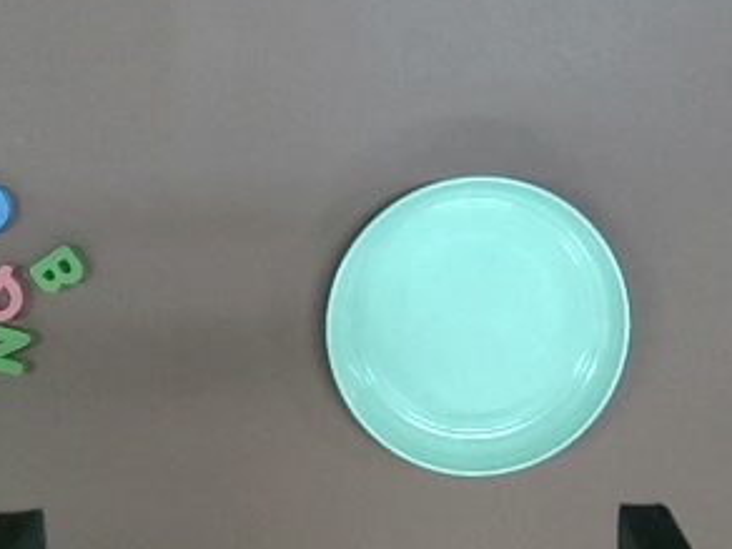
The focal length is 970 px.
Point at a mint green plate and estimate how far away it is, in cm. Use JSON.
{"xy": [477, 319], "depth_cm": 65.0}
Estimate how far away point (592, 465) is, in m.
0.664
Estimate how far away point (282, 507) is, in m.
0.657
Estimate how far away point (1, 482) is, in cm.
64.7
